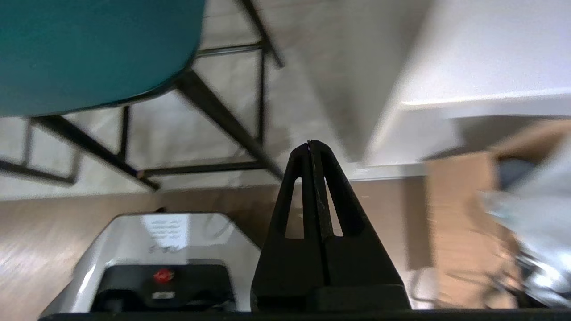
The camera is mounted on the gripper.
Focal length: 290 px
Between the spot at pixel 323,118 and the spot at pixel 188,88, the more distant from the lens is the spot at pixel 323,118.
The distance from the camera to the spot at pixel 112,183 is 90.1 cm.
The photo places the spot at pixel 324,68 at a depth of 89.4 cm.
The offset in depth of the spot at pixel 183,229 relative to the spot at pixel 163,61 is 30.7 cm.
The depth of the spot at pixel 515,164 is 58.0 cm.
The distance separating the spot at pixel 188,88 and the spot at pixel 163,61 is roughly 10.3 cm.
